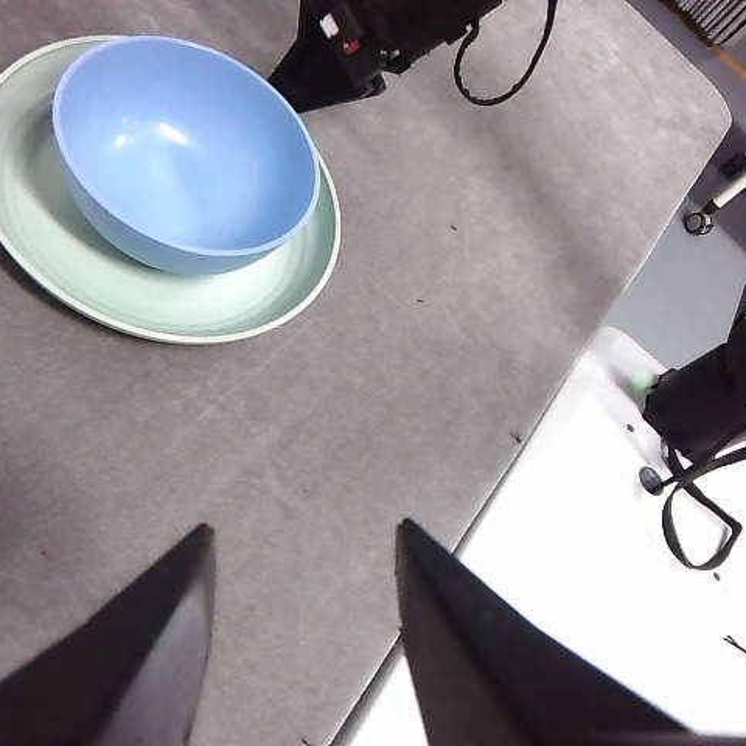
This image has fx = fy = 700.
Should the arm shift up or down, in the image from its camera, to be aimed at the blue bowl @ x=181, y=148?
up
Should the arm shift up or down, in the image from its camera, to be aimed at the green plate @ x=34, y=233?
up
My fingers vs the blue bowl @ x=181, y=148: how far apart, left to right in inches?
left 3.0
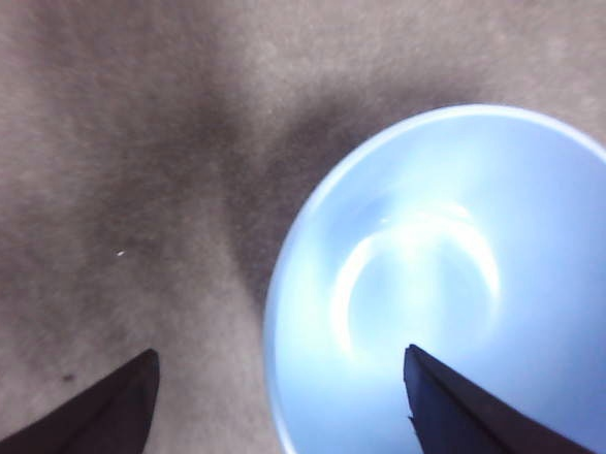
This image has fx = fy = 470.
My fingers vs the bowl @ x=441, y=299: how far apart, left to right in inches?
right 2.4
